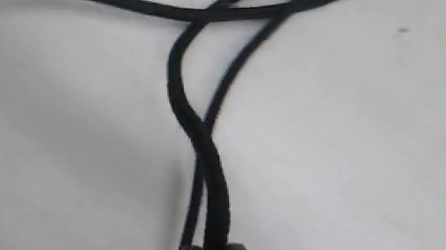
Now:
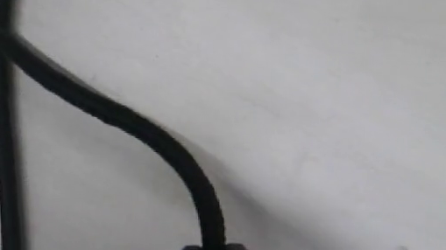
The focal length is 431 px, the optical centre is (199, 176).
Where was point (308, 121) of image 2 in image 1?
[424, 236]
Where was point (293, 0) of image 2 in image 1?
[428, 164]
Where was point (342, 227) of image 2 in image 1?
out of view
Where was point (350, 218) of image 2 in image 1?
out of view
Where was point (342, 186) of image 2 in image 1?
out of view
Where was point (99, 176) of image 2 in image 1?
out of view
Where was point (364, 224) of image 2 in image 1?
out of view
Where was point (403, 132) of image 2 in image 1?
out of view
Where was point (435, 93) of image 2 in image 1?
out of view
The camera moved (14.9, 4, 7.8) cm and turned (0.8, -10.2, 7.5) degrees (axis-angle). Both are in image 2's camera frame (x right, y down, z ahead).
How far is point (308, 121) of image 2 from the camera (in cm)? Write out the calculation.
Same point in image 1: (424, 236)
Lens distortion: small
With the camera's turn undone = (424, 236) rotated by (-0.8, 10.2, -7.5) degrees = (541, 211)
Parallax in x = 541 - 308 = 233 px
Pixels from centre = 541 - 199 = 342 px
Depth = (focal length * move right - pixels from centre * move ahead) / parallax = (431 * 14.9 - 342 * 7.8) / 233 = (6421.9 - 2667.6) / 233 = 3754.3 / 233 = 16.1 cm
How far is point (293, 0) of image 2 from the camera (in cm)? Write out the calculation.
Same point in image 1: (428, 164)
Lens distortion: small
With the camera's turn undone = (428, 164) rotated by (-0.8, 10.2, -7.5) degrees = (534, 130)
Parallax in x = 534 - 293 = 241 px
Pixels from centre = 534 - 199 = 335 px
Depth = (focal length * move right - pixels from centre * move ahead) / parallax = (431 * 14.9 - 335 * 7.8) / 241 = (6421.9 - 2613) / 241 = 3808.9 / 241 = 15.8 cm
